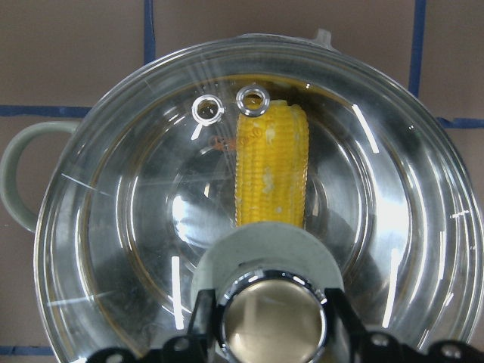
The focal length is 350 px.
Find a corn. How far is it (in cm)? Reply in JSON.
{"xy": [273, 140], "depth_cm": 23.0}
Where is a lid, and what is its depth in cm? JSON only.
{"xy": [365, 172], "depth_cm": 25.9}
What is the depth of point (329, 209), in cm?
29.1
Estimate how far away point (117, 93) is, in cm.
18.5
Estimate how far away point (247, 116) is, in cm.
23.2
